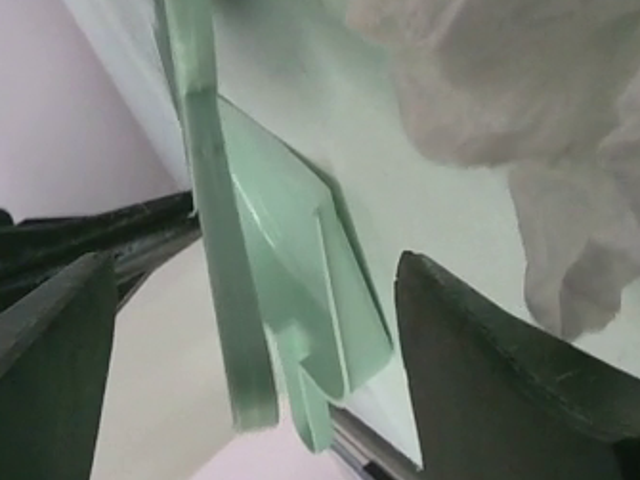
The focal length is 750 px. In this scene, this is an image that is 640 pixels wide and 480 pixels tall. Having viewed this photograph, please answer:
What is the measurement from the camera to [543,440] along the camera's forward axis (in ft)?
0.258

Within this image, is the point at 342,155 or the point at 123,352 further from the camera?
the point at 123,352

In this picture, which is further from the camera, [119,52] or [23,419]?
[119,52]

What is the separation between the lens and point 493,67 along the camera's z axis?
0.109m

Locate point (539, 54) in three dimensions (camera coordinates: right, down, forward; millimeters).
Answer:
(31, -26, 105)

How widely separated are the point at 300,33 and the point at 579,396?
17.1cm

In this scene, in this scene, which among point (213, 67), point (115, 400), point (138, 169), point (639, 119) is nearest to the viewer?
point (639, 119)

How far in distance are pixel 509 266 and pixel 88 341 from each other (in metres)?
0.110

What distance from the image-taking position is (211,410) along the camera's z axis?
0.532 m

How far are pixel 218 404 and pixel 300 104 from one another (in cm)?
32.1

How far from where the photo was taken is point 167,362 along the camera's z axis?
51.5 centimetres

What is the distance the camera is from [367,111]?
21.9 cm

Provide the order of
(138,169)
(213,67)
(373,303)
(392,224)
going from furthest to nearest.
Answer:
1. (138,169)
2. (373,303)
3. (392,224)
4. (213,67)

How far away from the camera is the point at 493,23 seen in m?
0.105

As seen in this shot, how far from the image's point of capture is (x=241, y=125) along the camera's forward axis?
1.163 feet

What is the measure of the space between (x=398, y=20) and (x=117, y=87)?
62.6 centimetres

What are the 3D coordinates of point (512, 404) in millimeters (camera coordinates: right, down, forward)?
(22, 18, 87)

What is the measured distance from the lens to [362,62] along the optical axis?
0.202 metres

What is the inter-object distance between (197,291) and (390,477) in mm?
194

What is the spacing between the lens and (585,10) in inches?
3.85

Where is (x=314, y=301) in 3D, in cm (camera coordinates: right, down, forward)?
(-0.4, 3.2, 40.6)

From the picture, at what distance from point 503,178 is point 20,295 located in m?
0.131
